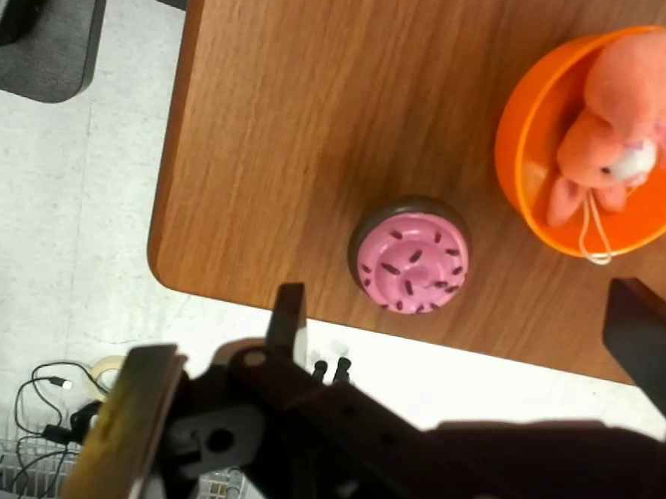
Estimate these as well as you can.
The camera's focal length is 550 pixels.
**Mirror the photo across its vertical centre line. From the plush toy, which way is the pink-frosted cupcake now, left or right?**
right

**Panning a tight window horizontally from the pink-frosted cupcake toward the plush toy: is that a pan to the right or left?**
right

